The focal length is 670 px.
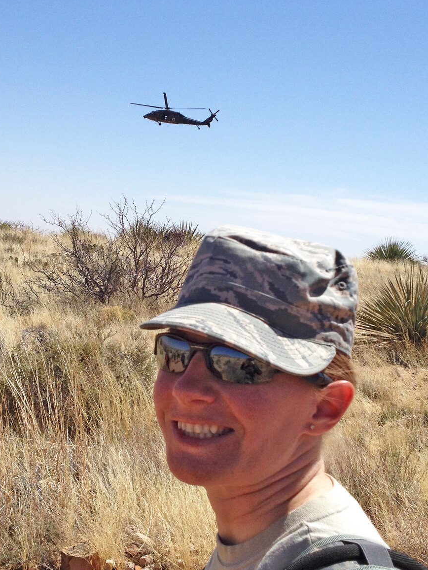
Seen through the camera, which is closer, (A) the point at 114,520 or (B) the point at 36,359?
(A) the point at 114,520

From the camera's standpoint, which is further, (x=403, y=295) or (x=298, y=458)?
(x=403, y=295)

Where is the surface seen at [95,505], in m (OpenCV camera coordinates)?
(-0.76, 1.42, 4.35)

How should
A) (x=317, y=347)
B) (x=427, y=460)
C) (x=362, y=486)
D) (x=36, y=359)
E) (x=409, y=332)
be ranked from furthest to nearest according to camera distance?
1. (x=409, y=332)
2. (x=36, y=359)
3. (x=427, y=460)
4. (x=362, y=486)
5. (x=317, y=347)

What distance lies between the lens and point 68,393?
22.3 ft

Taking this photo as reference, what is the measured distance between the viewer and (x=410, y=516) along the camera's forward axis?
4.45 metres

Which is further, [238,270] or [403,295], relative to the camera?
[403,295]

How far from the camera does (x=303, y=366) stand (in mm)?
1386

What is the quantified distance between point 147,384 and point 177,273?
640 centimetres

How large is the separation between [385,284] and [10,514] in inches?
472

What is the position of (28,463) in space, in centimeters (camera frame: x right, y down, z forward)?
(-132, 127, 476)

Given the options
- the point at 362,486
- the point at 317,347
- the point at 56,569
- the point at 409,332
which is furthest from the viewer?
the point at 409,332

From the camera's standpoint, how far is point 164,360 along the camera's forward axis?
1.61 m

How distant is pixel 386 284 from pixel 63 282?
6.80 meters

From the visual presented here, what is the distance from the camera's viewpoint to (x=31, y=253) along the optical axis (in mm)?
21892

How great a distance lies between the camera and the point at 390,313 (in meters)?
11.8

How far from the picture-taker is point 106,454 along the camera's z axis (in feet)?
17.1

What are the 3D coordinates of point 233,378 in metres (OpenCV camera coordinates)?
(0.04, 0.20, 1.44)

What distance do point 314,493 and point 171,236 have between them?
15720 millimetres

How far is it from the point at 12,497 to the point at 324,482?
3346mm

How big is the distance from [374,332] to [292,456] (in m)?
10.6

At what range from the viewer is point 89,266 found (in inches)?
532

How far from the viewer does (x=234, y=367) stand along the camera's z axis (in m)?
1.43
